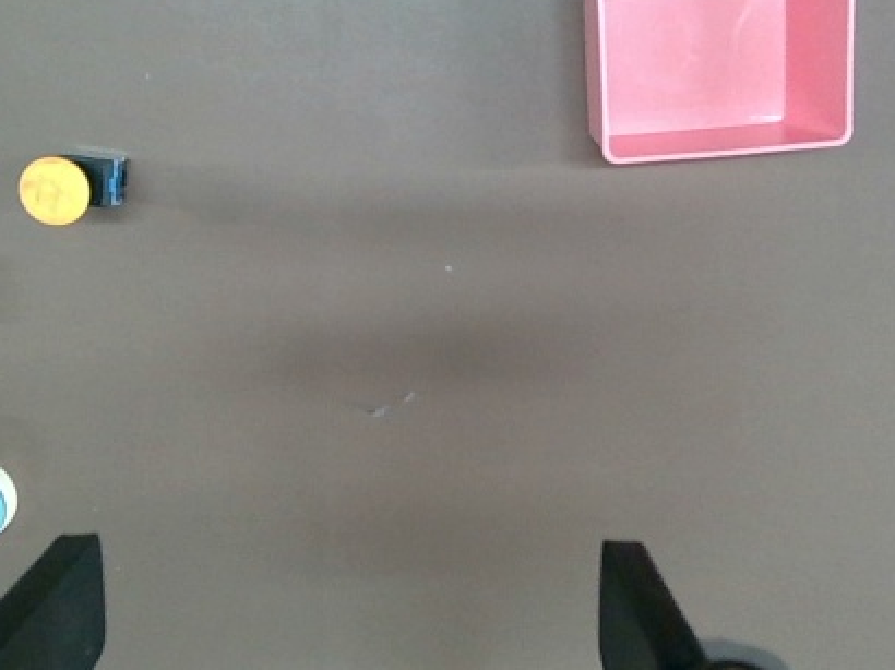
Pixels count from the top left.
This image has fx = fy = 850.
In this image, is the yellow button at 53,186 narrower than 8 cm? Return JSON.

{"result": true}

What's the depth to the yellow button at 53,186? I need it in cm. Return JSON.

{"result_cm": 47}

